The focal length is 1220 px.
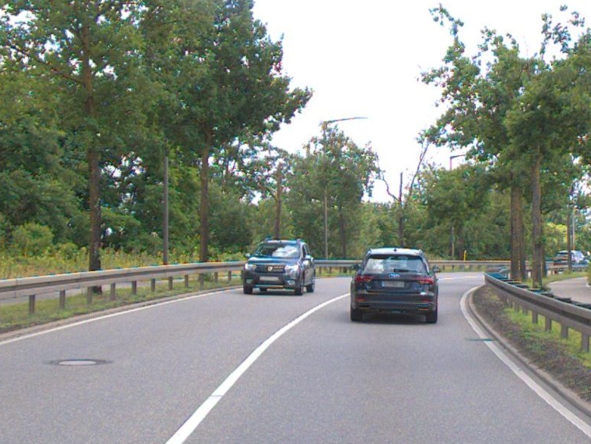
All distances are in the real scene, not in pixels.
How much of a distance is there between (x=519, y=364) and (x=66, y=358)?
6007 mm

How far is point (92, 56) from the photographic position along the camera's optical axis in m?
30.6

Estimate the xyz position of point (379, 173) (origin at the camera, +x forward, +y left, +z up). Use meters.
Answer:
(67.58, -4.66, 2.54)

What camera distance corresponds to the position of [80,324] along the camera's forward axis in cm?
2247

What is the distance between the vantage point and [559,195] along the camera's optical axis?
5205 cm

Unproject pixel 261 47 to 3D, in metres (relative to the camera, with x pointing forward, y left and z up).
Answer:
(41.53, 1.13, 5.59)

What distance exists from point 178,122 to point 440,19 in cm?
954

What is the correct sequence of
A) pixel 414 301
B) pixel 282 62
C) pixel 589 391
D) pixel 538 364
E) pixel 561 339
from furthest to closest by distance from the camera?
1. pixel 282 62
2. pixel 414 301
3. pixel 561 339
4. pixel 538 364
5. pixel 589 391

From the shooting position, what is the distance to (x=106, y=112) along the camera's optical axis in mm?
30652

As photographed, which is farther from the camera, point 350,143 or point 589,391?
point 350,143

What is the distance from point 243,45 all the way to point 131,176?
2941 cm

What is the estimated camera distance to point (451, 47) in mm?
42292

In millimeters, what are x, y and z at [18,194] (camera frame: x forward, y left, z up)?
(57432, 12588, 1182)

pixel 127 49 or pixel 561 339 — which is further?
pixel 127 49

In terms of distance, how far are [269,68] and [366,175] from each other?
22.8 meters

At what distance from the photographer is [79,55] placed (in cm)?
3108

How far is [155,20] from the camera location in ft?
107

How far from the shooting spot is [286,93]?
138 ft

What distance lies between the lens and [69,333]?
20549 millimetres

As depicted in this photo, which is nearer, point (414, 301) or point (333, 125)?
point (414, 301)

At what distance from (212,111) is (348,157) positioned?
25.0m

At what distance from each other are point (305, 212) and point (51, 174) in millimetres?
21517

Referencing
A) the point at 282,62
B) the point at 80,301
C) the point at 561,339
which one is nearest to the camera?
the point at 561,339
